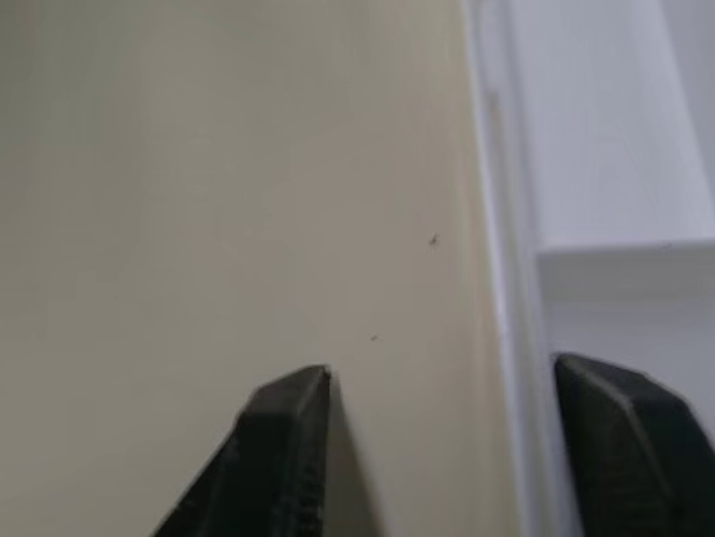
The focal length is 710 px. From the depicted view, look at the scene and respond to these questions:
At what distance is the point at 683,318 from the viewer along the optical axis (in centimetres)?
10.0

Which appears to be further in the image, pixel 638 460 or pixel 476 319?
pixel 476 319

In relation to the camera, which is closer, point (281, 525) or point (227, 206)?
point (281, 525)

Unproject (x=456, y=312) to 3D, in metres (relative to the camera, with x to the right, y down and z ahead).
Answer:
(0.015, 0.007, 0.107)

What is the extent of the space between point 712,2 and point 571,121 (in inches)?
1.54

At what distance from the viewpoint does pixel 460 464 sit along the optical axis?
0.097 metres

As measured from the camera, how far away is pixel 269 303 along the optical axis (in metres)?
0.109

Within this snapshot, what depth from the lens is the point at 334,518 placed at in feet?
0.308

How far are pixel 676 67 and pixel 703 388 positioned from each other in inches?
2.36

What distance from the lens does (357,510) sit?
0.094 meters

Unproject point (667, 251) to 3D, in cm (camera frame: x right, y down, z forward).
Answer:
(4.7, -0.3, 10.7)

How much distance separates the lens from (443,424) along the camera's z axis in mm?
100

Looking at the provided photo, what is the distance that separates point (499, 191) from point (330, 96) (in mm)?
34

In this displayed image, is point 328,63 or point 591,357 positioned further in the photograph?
point 328,63

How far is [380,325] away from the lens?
10.6cm

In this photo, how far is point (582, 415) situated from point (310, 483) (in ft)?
0.105

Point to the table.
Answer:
(78, 204)

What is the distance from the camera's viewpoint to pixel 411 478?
9.6 centimetres
